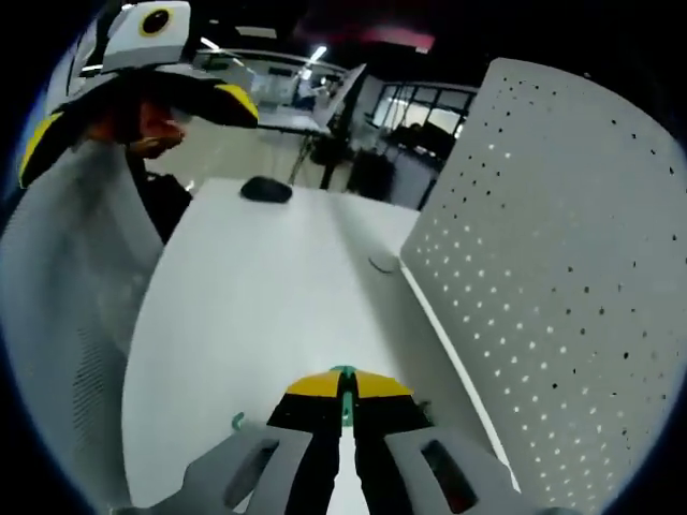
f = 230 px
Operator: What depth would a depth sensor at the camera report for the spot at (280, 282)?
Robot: Approximately 26.2 cm.
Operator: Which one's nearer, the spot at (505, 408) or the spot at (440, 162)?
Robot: The spot at (505, 408).
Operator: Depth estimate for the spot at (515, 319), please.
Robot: Approximately 18.1 cm.
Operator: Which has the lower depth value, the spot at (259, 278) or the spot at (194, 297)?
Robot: The spot at (194, 297).
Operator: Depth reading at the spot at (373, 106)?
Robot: Approximately 425.6 cm.
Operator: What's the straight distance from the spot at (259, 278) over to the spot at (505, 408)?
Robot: Approximately 32.3 cm.
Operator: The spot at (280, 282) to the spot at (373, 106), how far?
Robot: Approximately 545.4 cm.
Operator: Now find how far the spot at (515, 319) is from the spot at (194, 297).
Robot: Approximately 33.5 cm.
